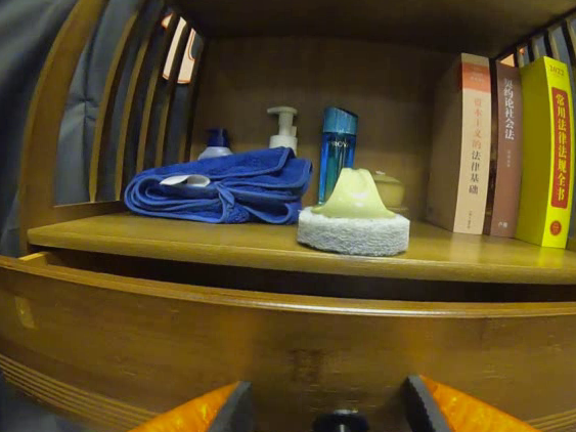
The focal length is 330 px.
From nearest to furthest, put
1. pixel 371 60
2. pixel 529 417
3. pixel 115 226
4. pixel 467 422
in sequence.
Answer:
1. pixel 467 422
2. pixel 529 417
3. pixel 115 226
4. pixel 371 60

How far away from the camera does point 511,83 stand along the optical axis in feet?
1.168

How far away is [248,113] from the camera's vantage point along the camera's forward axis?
0.576 m

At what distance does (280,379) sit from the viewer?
13.8cm

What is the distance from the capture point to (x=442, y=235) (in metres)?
0.342

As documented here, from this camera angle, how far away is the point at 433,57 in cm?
53.4

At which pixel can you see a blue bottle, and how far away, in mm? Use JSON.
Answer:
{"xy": [337, 149], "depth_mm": 506}

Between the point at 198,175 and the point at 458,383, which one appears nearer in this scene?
the point at 458,383

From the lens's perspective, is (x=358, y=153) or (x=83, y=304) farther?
(x=358, y=153)

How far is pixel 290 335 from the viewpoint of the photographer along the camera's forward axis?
0.447ft

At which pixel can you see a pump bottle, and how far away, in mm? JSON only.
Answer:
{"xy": [282, 127], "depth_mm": 538}

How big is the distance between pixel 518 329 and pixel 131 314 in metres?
0.190

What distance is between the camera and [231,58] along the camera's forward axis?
0.572 meters

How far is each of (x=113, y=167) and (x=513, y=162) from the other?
507mm

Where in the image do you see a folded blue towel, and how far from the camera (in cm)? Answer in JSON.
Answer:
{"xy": [221, 185], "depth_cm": 31.1}

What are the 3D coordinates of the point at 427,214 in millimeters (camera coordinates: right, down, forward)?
(234, -7, 535)

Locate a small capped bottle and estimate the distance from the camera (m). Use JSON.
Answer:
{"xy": [216, 143], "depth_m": 0.545}

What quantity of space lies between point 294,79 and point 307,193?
0.807ft

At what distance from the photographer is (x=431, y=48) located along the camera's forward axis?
1.734ft

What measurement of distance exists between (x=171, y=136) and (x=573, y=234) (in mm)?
595

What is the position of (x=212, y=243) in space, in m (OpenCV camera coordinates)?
(-0.052, 0.020, 0.223)
